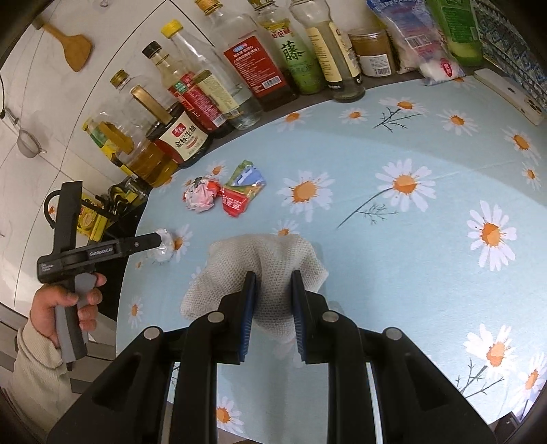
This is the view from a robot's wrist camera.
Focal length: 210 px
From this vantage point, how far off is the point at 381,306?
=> Around 13 centimetres
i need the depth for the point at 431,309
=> Around 11 centimetres
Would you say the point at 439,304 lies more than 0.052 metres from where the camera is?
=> Yep
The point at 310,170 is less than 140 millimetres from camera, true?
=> Nope
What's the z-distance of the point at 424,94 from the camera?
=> Around 19 centimetres
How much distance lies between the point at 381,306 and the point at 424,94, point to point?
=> Around 28 centimetres
